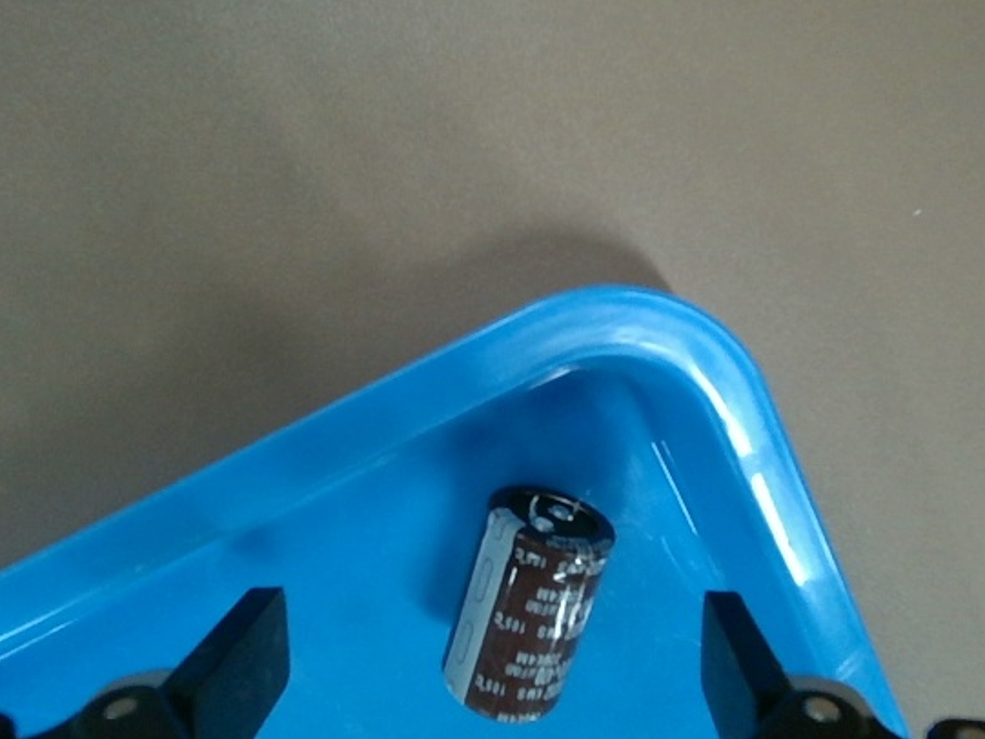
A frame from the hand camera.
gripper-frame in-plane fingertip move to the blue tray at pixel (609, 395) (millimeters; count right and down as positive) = [27, -54]
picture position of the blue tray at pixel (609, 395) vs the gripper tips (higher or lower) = higher
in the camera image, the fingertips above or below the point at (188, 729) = above
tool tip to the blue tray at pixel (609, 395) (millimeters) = 61
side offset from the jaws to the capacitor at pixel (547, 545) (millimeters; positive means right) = 12
